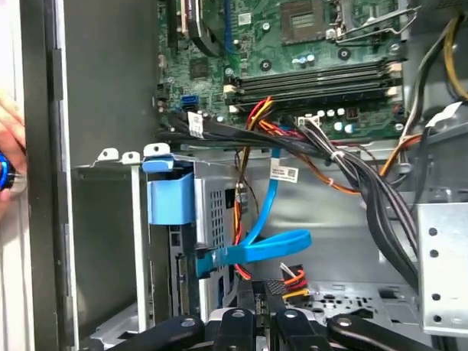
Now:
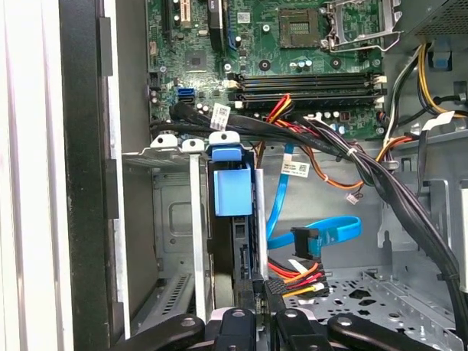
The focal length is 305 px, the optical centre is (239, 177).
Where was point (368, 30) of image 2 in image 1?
[385, 11]
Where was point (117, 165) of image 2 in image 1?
[67, 177]
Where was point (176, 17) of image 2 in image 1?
[178, 29]
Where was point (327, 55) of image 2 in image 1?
[335, 46]
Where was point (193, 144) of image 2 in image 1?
[131, 156]
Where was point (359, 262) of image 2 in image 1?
[376, 277]
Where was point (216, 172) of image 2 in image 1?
[149, 182]
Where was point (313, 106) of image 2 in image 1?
[314, 104]
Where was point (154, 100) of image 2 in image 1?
[161, 110]
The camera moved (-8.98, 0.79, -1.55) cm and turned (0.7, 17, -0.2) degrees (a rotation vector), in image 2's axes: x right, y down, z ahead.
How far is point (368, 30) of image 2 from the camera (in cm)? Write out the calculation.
Match in image 1: (385, 11)
Lens distortion: small
With the camera's turn undone = (385, 11) rotated by (-0.7, -17, 0.2) degrees = (285, 30)
Shift in x = 285 - 368 = -83 px
Pixels from centre = 285 - 239 = 46 px
Depth = (focal length * move right - pixels from centre * move ahead) / shift = (305 * (-8.98) - 46 * (-1.55)) / (-83) = (-2738.9 - (-71.3)) / (-83) = -2667.6 / (-83) = 32.1 cm
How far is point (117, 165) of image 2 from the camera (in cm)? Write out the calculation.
Match in image 1: (67, 177)
Lens distortion: small
With the camera's turn undone = (67, 177) rotated by (-0.7, -17, 0.2) degrees = (-82, 180)
Shift in x = -82 - 117 = -199 px
Pixels from centre = -82 - 239 = -321 px
Depth = (focal length * move right - pixels from centre * move ahead) / shift = (305 * (-8.98) - (-321) * (-1.55)) / (-199) = (-2738.9 - 497.55) / (-199) = -3236.45 / (-199) = 16.3 cm
